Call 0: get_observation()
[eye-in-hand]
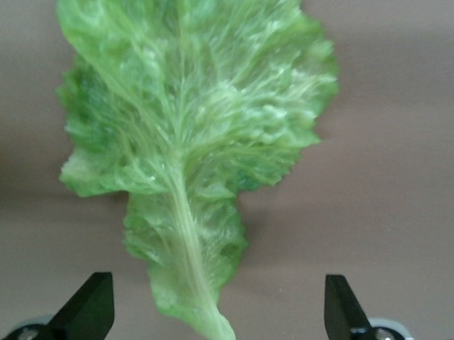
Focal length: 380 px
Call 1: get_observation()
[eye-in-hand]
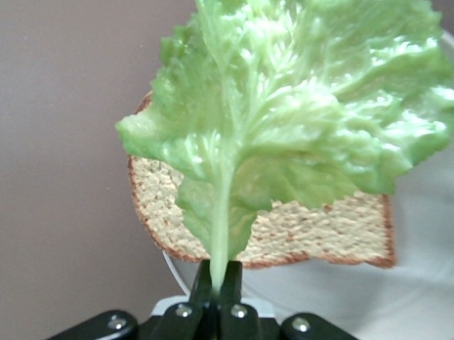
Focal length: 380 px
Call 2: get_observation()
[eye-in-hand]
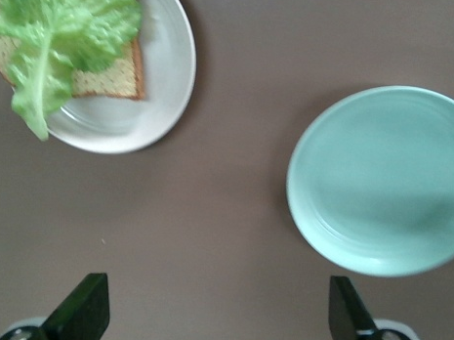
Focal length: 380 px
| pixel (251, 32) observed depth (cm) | 35.3 |
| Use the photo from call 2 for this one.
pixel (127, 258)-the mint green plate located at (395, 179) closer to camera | mint green plate located at (395, 179) |
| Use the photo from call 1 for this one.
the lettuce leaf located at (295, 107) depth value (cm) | 13.0 |
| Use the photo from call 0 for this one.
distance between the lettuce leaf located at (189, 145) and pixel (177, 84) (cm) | 2.5 |
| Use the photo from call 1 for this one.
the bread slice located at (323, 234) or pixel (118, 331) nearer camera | pixel (118, 331) |
